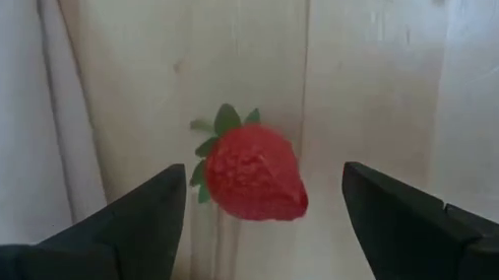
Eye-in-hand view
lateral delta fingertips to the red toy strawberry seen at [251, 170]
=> left: 0.2 inches
